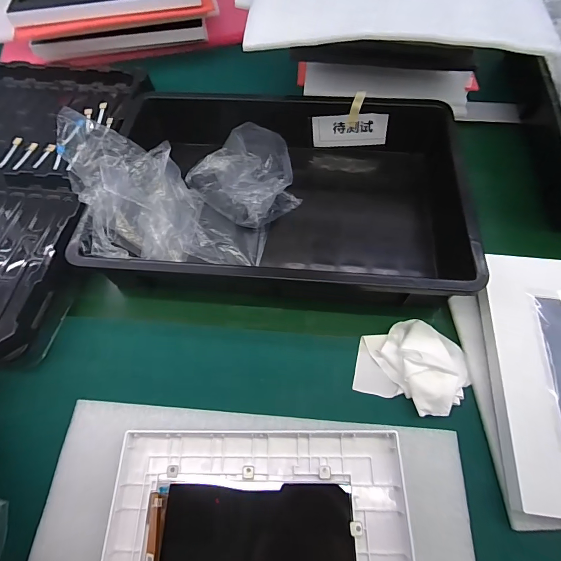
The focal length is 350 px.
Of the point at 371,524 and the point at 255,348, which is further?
the point at 255,348

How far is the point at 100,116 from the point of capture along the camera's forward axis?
0.544 meters

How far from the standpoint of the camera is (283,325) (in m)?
0.406

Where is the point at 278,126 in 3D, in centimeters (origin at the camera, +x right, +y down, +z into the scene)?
(-0.3, -23.8, 54.0)

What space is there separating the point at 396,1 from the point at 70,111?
0.382 meters

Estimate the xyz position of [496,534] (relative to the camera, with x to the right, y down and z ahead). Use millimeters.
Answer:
(186, 220, 302)

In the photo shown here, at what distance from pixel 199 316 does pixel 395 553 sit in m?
0.290

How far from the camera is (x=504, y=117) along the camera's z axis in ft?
1.832

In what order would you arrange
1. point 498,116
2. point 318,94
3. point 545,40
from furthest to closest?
point 498,116, point 318,94, point 545,40

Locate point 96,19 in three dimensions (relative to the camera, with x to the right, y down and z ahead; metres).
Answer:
(-0.298, -0.424, 0.568)

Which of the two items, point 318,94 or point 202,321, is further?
point 318,94

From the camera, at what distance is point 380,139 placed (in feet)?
1.666

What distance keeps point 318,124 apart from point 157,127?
235 mm

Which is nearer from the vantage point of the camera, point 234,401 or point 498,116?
point 234,401

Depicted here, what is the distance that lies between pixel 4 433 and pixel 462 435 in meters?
0.445

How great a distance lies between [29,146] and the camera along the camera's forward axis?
0.512 m

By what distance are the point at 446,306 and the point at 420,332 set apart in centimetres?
6.0

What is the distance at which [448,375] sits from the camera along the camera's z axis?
34.6cm

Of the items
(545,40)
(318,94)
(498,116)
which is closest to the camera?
(545,40)

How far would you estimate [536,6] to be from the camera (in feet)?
1.241

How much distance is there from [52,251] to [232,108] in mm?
339

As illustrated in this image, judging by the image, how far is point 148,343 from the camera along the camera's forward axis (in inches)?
15.34

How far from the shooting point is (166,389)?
1.209 ft
